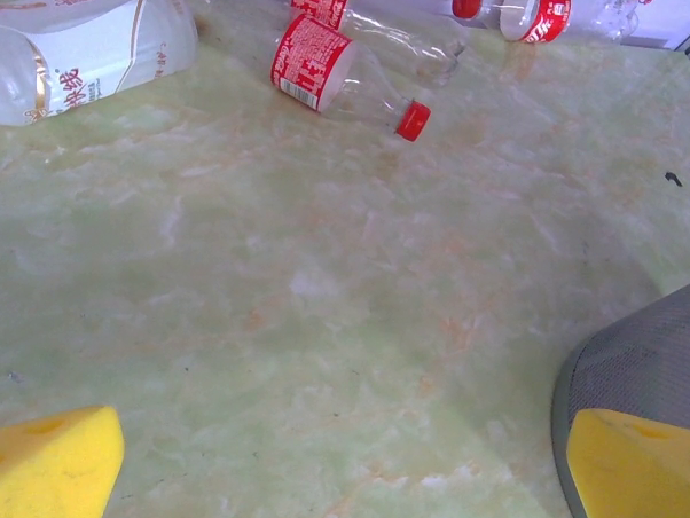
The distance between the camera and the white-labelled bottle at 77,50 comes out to 11.2 inches.
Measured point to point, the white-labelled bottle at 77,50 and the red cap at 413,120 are 9.5 inches apart.
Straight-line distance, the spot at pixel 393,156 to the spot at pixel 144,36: 8.3 inches.
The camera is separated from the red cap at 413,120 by 14.3 inches.
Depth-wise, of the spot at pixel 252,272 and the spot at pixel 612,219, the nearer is the spot at pixel 252,272.
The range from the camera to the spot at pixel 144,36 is 12.1 inches.
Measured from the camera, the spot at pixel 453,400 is 11.9 inches away.
